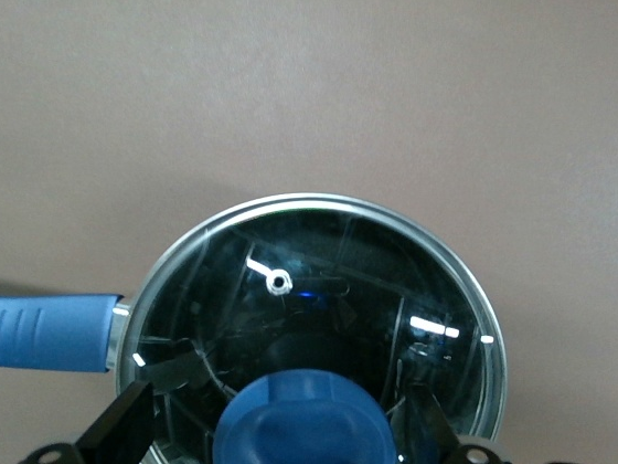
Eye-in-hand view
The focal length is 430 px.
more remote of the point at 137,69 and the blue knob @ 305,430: the point at 137,69
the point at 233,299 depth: 178mm
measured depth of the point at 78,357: 191mm
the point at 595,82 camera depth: 254mm
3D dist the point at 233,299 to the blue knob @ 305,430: 63mm
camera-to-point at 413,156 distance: 261mm
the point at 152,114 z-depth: 261mm
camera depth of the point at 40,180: 267mm
